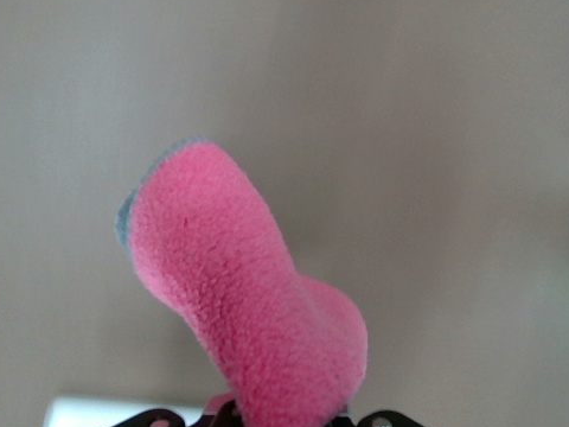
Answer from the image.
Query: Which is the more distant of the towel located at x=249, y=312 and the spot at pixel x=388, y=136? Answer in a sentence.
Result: Of the towel located at x=249, y=312 and the spot at pixel x=388, y=136, the one farther from the camera is the spot at pixel x=388, y=136.
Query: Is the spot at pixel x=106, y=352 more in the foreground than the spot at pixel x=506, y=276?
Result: yes
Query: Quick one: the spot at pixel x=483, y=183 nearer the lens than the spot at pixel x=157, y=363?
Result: no
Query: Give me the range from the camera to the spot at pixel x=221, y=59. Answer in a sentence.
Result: From the lens, the spot at pixel x=221, y=59 is about 39.7 cm away.
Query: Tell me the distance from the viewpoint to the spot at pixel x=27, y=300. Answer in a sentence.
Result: The scene depth at the spot at pixel x=27, y=300 is 38.4 cm.
